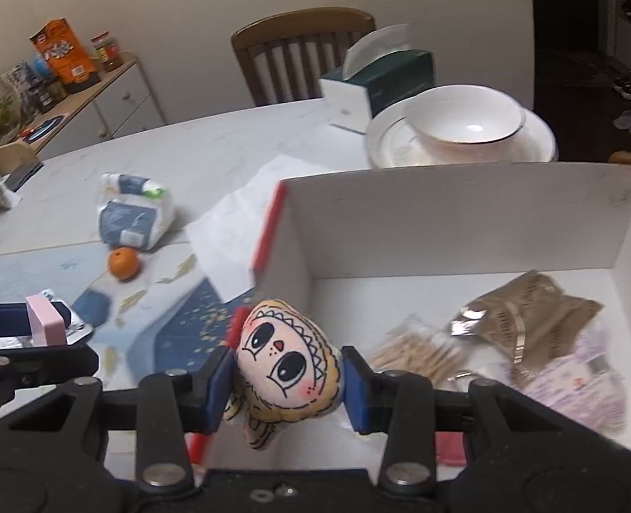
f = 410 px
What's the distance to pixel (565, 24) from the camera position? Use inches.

Estimated at 83.8 in.

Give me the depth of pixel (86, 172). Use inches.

The depth is 26.4 in.

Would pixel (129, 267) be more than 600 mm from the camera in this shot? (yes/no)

No

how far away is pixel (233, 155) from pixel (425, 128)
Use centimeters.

Around 29.1 cm, point to point.

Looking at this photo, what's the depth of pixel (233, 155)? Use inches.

Its depth is about 22.3 in.

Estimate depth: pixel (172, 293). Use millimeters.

It's about 398 mm away.

